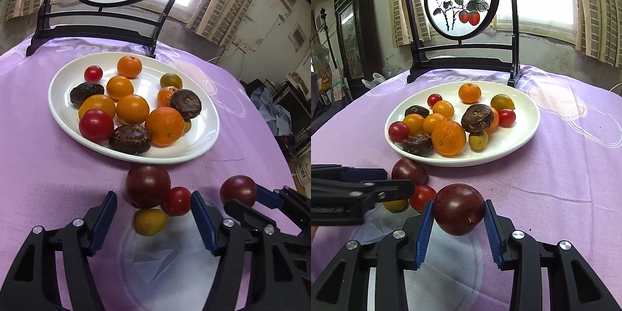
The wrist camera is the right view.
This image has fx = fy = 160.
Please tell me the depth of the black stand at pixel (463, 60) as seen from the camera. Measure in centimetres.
approximately 45.1 centimetres

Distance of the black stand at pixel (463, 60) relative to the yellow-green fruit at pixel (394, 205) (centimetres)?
approximately 46.8 centimetres

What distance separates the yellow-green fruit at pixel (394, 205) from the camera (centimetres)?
approximately 15.8 centimetres

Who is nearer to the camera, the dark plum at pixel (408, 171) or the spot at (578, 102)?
the dark plum at pixel (408, 171)

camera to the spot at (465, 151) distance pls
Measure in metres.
approximately 0.218 metres

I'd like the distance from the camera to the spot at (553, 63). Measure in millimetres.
approximately 792 millimetres

